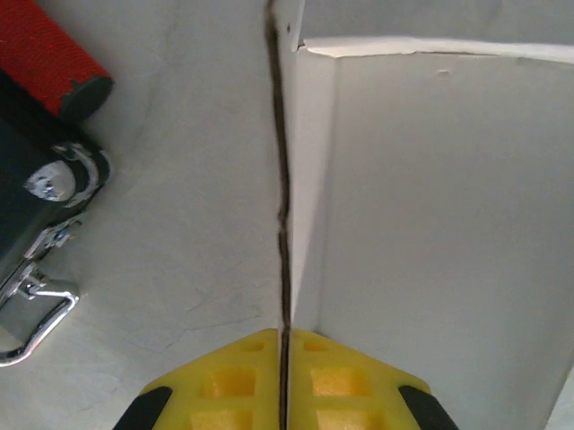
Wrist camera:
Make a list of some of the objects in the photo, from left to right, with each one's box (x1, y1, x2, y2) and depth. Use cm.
red cylinder: [0, 0, 113, 122], 18.1 cm
black case: [0, 71, 110, 307], 17.4 cm
white cardboard box: [283, 24, 574, 430], 21.8 cm

